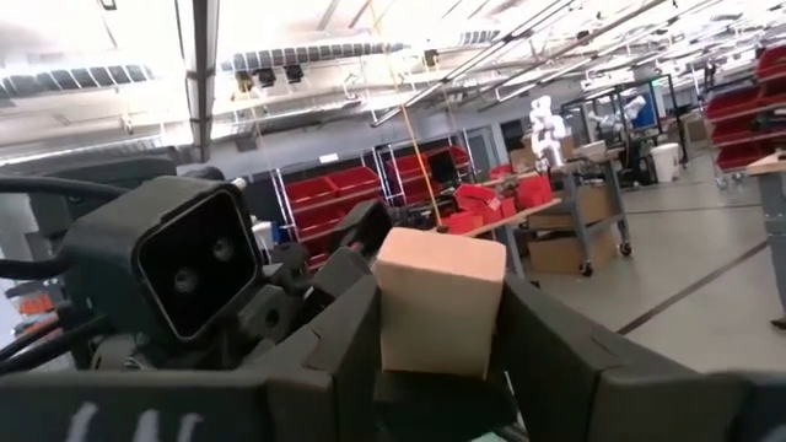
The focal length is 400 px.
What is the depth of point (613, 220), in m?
3.43
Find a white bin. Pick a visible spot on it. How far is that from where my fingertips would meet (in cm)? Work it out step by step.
Where the fingertips would meet: pixel (433, 291), depth ≈ 10.9 cm
White bin: pixel (665, 152), depth ≈ 537.5 cm
Forward = object depth - fingertip depth = 537.5 - 10.9 = 526.6 cm
Right of the fingertips ≈ 368.7 cm
Down from the fingertips ≈ -98.5 cm
Distance = √(forward² + right² + down²) = √(526.6² + 368.7² + (-98.5)²) = 650.3 cm
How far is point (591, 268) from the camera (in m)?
3.34
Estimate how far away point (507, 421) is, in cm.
10.4
